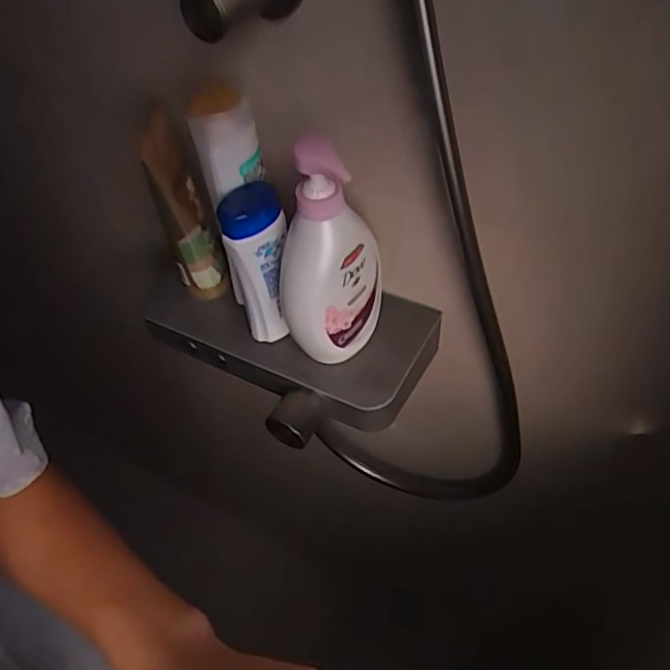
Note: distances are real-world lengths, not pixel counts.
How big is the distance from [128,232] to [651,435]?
0.622 meters

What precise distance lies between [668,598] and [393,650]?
1.203 feet

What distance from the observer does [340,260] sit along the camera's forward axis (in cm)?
47.4

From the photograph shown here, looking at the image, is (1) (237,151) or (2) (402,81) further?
(1) (237,151)

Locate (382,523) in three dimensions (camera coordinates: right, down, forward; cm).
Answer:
(6.7, 26.5, 83.7)

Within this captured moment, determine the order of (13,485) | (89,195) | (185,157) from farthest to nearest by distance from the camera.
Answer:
(89,195) → (185,157) → (13,485)

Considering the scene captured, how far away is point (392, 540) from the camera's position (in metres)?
0.834

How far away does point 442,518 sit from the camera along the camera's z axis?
2.618 ft

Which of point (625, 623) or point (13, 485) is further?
point (625, 623)

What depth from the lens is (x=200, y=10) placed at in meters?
0.385

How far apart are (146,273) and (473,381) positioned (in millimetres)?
424

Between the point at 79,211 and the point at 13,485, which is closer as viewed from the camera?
the point at 13,485

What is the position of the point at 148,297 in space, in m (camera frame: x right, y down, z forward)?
(-0.235, -0.047, 0.750)

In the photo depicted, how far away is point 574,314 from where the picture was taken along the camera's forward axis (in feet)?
1.508

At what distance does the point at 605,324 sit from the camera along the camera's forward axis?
468 mm

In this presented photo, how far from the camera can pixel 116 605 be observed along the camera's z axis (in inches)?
13.66

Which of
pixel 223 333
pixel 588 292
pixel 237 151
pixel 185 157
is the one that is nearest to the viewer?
pixel 588 292

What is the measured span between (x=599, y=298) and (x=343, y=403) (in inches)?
9.02

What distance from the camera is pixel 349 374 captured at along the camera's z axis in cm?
56.5

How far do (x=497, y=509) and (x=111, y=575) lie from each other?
51.1cm

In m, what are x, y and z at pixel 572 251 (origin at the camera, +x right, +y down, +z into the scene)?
(0.168, -0.059, 0.420)

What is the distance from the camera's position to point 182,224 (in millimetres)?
557

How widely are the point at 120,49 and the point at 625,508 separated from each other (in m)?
0.673
